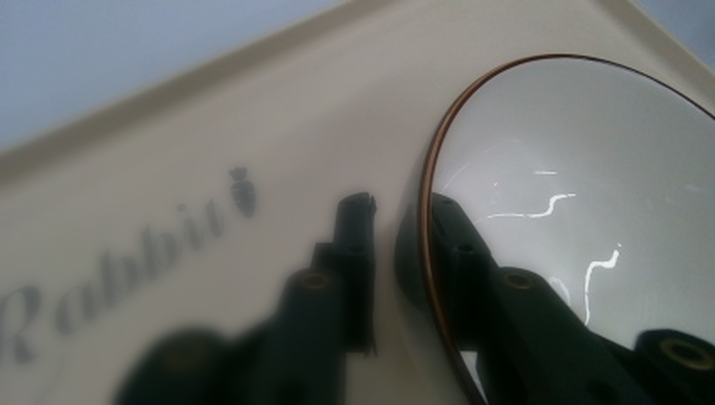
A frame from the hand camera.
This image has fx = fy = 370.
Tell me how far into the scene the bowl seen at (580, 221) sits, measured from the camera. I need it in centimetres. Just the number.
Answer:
13.2
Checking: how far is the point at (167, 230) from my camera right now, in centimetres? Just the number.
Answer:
12.2
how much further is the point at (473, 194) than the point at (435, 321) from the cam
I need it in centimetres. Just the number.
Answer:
7.0
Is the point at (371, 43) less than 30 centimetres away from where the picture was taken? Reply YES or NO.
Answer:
YES
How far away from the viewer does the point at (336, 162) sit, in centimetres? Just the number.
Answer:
14.6
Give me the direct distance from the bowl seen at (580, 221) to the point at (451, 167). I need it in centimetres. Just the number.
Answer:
5.5
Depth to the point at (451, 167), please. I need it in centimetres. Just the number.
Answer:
12.0
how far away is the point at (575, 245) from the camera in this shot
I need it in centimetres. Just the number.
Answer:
13.6
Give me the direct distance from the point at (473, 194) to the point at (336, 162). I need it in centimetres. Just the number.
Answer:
5.4
